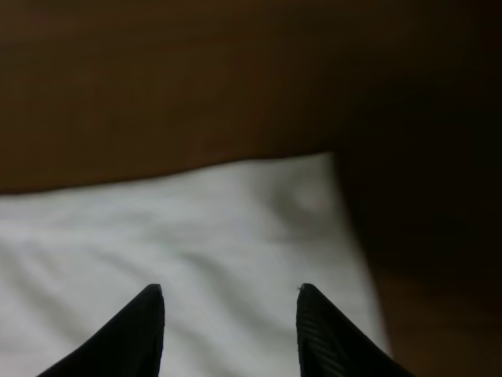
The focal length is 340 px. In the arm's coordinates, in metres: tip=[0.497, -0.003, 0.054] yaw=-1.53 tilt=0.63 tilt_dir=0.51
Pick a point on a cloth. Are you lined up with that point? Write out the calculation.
Cloth: pixel (25, 266)
Spot straight below the gripper: (272, 281)
Offset right in the image ≈ -0.146 m
Offset up in the image ≈ 0.000 m
Image right, in the arm's axes = (cos(yaw), sin(yaw)) = (cos(-1.53), sin(-1.53)) = (0.041, -0.999)
Image up, in the arm's axes = (-sin(yaw), cos(yaw)) = (0.999, 0.041)
Move = offset right × image right + offset up × image up = -0.146 × (0.041, -0.999) + 0.000 × (0.999, 0.041) = (-0.006, 0.146) m
New position = tip + move = (0.497, -0.003) + (-0.006, 0.146) = (0.491, 0.143) m
Distance to move = √((-0.006)² + 0.146²) = 0.146 m
Lined up (within 0.02 m)? 0.146 ≥ 0.02, so no
